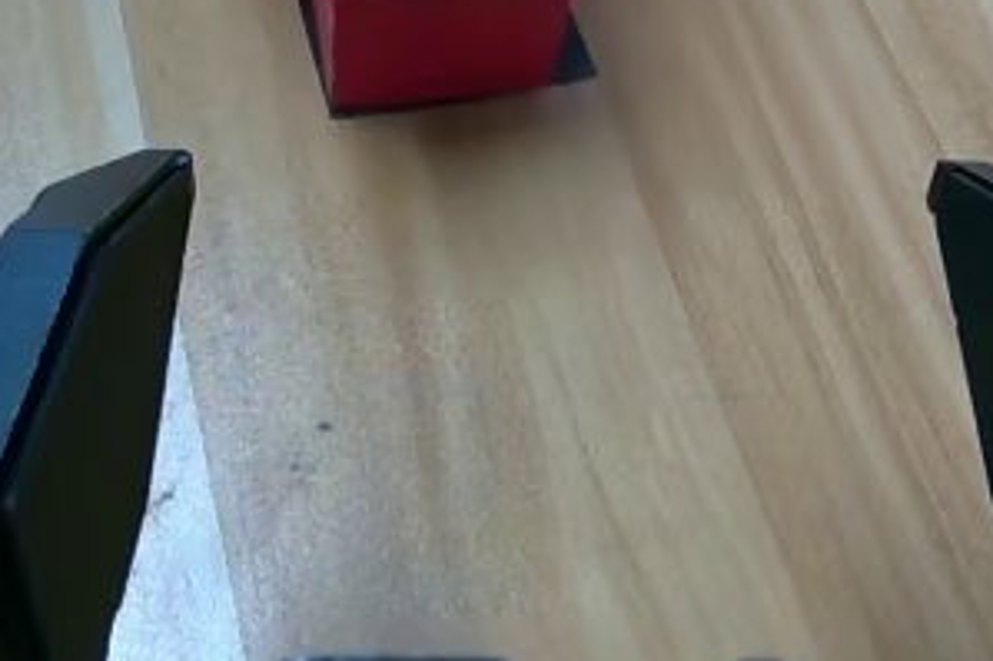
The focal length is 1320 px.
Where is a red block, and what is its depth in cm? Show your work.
Pixel: (476, 31)
Edge pixels: (320, 31), (566, 19)
Size in the image = sqrt((566 - 320)**2 + (31 - 19)**2) = 246 px
Physical size ~ 4.1 cm
Distance from the camera = focal length * physical size / size in the image = 1320 * 4.1 / 246 = 22.0 cm
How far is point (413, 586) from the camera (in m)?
0.19
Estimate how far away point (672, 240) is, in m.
0.22
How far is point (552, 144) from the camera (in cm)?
23.0
